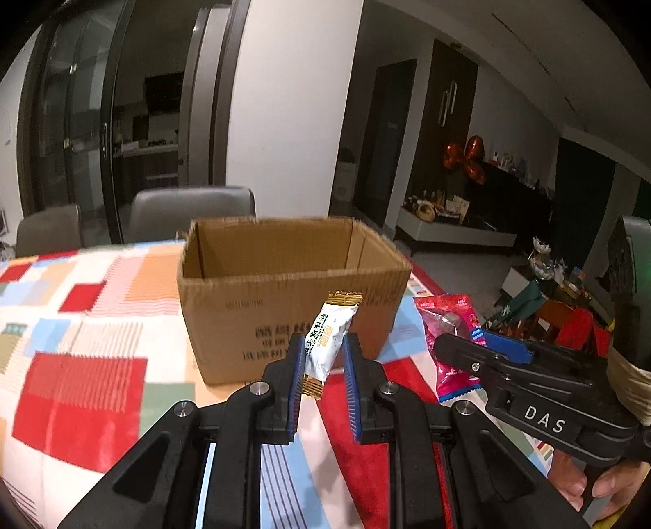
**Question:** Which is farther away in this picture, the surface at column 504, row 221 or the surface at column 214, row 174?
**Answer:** the surface at column 504, row 221

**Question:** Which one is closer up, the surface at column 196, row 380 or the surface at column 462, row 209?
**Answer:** the surface at column 196, row 380

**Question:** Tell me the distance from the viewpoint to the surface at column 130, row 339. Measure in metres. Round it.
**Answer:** roughly 0.3 m

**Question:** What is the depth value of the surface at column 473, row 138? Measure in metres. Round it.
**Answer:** roughly 2.2 m

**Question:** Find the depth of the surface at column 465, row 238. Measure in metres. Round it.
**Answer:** roughly 2.5 m

